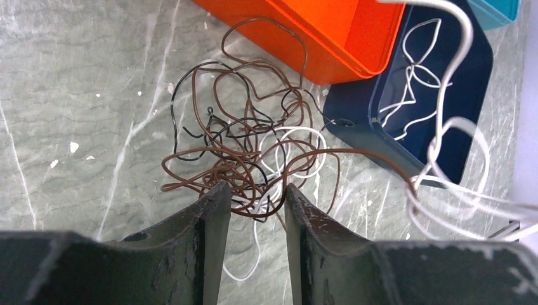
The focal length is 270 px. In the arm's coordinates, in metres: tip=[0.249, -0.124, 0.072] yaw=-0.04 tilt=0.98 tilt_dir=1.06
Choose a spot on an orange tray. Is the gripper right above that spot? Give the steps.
Orange tray: pixel (346, 28)
Where the gripper would land: (216, 174)
Error right in the image ≈ 0.138 m
Error up in the image ≈ 0.134 m
Image right, in the arm's axes = (cos(yaw), sin(yaw)) = (cos(-0.04), sin(-0.04)) = (0.999, -0.040)
Image up, in the arm's axes = (-sin(yaw), cos(yaw)) = (0.040, 0.999)
Move = error right * image right + error up * image up = 0.138 * (0.999, -0.040) + 0.134 * (0.040, 0.999) = (0.143, 0.128) m
New position = tip + move = (0.249, -0.124) + (0.143, 0.128) = (0.392, 0.004) m
Distance to move = sqrt(0.143^2 + 0.128^2) = 0.192 m
Lined up (within 0.02 m)? 0.192 >= 0.02, so no
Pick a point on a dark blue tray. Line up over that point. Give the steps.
Dark blue tray: pixel (355, 101)
Where the gripper would land: (216, 174)
Error right in the image ≈ 0.116 m
Error up in the image ≈ 0.058 m
Image right, in the arm's axes = (cos(yaw), sin(yaw)) = (cos(-0.04), sin(-0.04)) = (0.999, -0.040)
Image up, in the arm's axes = (-sin(yaw), cos(yaw)) = (0.040, 0.999)
Move = error right * image right + error up * image up = 0.116 * (0.999, -0.040) + 0.058 * (0.040, 0.999) = (0.118, 0.053) m
New position = tip + move = (0.249, -0.124) + (0.118, 0.053) = (0.367, -0.071) m
Distance to move = sqrt(0.118^2 + 0.053^2) = 0.129 m
Lined up before moving (within 0.02 m)? 0.129 >= 0.02, so no
